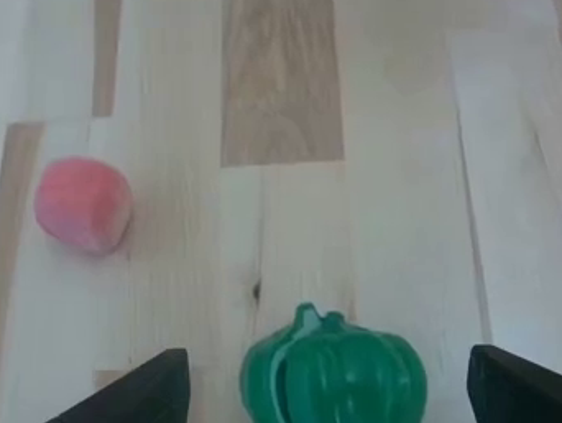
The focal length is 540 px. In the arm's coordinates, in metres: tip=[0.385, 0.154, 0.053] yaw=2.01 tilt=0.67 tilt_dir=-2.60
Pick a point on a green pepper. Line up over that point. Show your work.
Green pepper: pixel (337, 407)
Going straight down, the gripper lands at: (329, 381)
Error right in the picture: about 0.002 m
Error up in the picture: about -0.007 m
Picture right, in the arm's axes = (cos(yaw), sin(yaw)) = (cos(2.01), sin(2.01)) = (-0.425, 0.905)
Picture up, in the arm's axes = (-sin(yaw), cos(yaw)) = (-0.905, -0.425)
Move = error right * picture right + error up * picture up = 0.002 * (-0.425, 0.905) + (-0.007) * (-0.905, -0.425) = (0.005, 0.005) m
Goal = tip + move = (0.385, 0.154) + (0.005, 0.005) = (0.390, 0.159) m
Length of the move = sqrt(0.005^2 + 0.005^2) = 0.007 m
Lined up before the move (within 0.02 m)? 0.007 < 0.02, so yes
